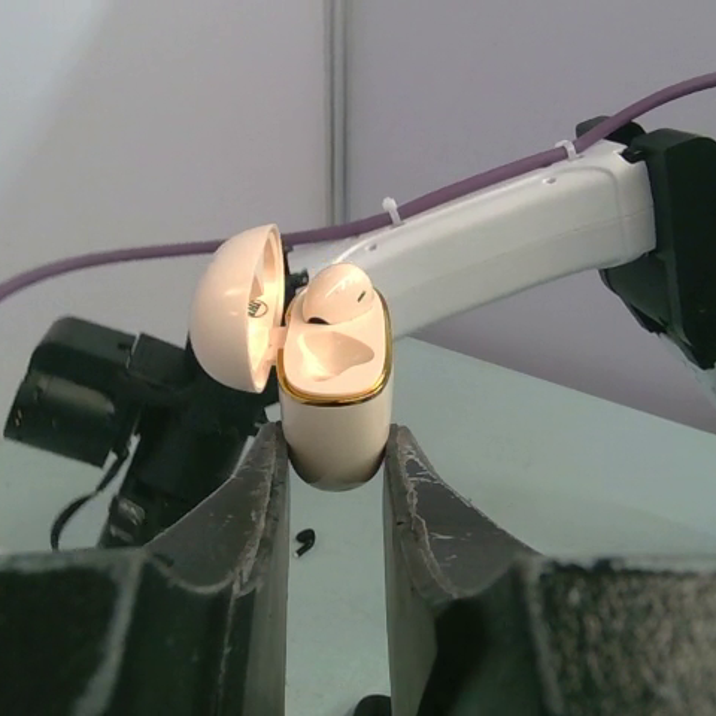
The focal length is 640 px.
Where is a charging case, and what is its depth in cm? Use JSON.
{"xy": [251, 336], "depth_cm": 11.6}
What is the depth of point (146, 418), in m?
0.331
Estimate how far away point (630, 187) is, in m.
0.300
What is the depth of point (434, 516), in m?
0.090
